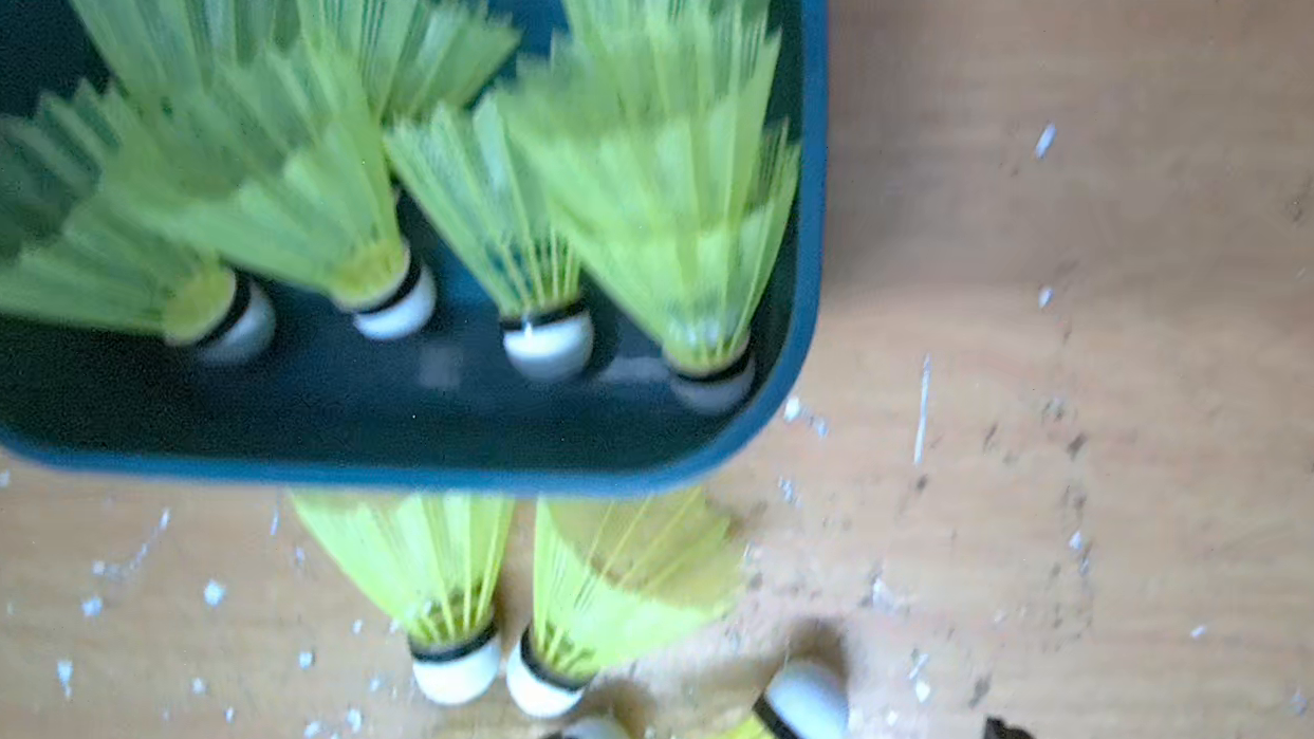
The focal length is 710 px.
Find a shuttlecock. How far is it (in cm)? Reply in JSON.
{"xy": [634, 566], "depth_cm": 19.8}
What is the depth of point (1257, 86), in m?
0.213
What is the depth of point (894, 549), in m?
0.226
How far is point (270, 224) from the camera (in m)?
0.180
